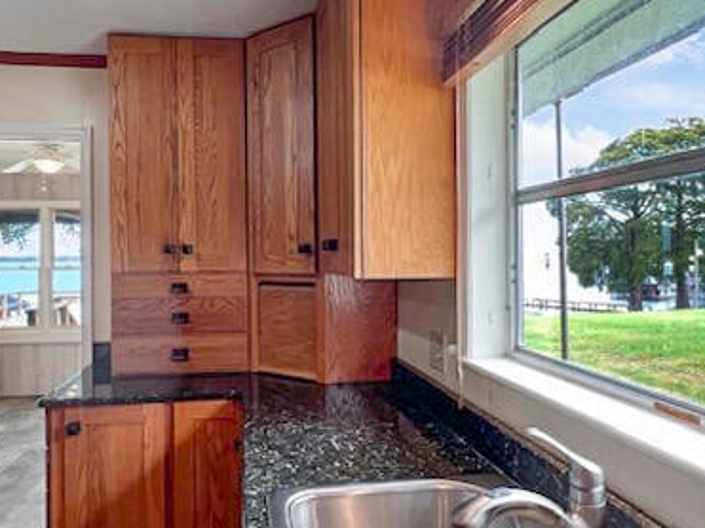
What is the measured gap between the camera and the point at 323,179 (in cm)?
198

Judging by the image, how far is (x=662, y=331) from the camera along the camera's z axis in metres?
1.16

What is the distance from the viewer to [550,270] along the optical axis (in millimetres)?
1517

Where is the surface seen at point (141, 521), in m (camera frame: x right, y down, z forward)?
(-0.76, 0.92, 1.90)

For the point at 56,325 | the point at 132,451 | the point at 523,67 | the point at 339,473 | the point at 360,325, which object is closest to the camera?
the point at 339,473

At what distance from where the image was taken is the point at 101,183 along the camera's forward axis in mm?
2515

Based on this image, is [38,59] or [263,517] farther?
[38,59]

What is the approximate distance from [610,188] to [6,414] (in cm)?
514

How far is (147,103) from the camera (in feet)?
7.53

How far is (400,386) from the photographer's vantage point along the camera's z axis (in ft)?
7.07

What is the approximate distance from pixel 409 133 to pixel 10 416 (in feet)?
15.1

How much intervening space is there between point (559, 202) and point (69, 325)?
16.8 feet

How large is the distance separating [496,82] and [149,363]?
174 centimetres

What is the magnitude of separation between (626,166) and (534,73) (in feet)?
1.64

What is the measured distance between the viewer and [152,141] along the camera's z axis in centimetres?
228

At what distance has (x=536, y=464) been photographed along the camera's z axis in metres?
1.22

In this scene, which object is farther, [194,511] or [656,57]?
[194,511]

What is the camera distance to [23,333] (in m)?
5.14

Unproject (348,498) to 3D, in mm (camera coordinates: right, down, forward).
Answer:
(-12, 529, 1233)

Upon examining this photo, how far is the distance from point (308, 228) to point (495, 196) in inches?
29.7

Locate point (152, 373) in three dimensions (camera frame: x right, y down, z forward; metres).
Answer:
(-0.87, 0.48, 2.33)

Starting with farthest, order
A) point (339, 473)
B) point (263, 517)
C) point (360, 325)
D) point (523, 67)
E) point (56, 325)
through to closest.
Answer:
1. point (56, 325)
2. point (360, 325)
3. point (523, 67)
4. point (339, 473)
5. point (263, 517)

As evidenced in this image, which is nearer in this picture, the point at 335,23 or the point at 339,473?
the point at 339,473
